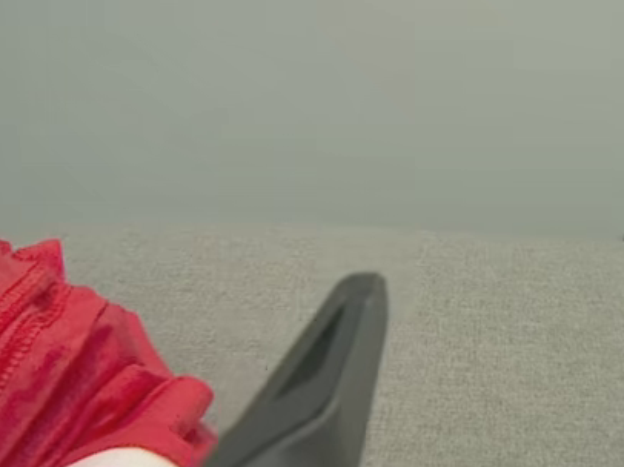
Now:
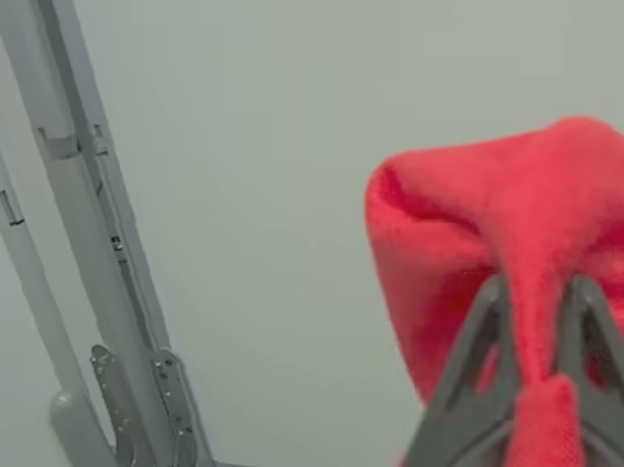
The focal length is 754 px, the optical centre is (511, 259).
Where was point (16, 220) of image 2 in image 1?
out of view
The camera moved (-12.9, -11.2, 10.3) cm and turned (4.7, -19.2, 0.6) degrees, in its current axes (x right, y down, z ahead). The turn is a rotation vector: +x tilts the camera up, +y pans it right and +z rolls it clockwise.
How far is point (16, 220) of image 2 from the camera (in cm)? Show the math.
In image 1: out of view, so can't triangulate
Depth by eye: about 70.9 cm
